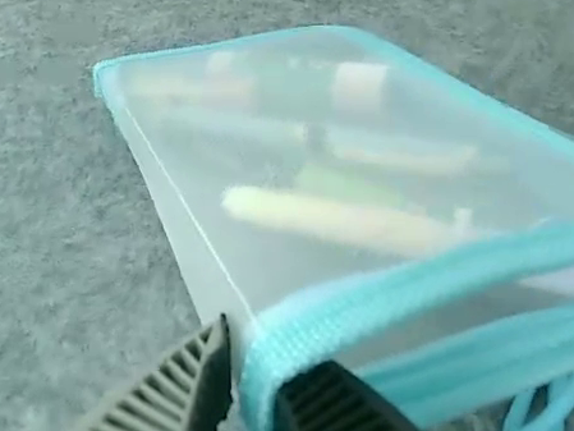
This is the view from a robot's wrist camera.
The spot at (x=560, y=330) is at a depth of 0.131 meters.
Seen from the camera, the spot at (x=134, y=50) lies further off than the translucent plastic pouch near (x=316, y=157) by about 0.054 meters.
Looking through the camera, the spot at (x=298, y=94) is about 0.243 meters away.
